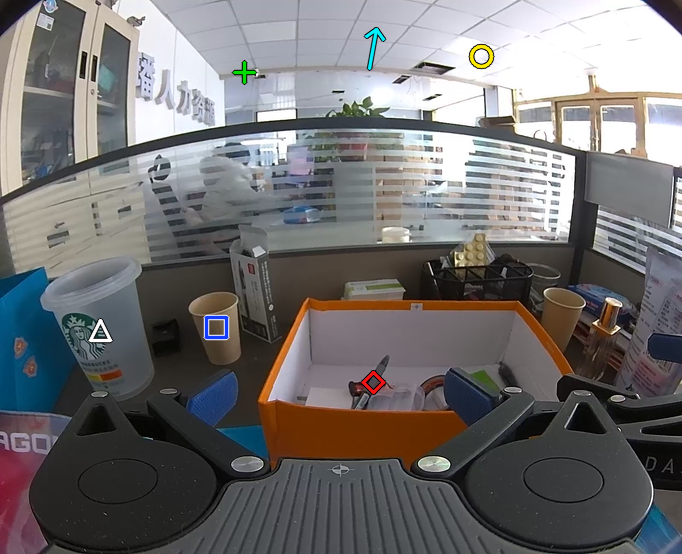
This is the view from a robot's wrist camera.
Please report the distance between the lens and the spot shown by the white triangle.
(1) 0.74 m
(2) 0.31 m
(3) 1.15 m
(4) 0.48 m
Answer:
2
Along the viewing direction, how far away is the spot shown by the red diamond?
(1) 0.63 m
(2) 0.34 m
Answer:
2
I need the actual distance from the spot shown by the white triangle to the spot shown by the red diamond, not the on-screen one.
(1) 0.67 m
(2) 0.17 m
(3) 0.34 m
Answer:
3
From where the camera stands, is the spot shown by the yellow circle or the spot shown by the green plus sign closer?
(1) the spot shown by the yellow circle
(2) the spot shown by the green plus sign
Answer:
1
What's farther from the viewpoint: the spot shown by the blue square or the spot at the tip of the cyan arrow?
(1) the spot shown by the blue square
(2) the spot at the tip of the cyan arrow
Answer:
2
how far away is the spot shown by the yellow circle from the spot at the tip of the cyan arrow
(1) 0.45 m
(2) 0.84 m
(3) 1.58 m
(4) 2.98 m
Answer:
3
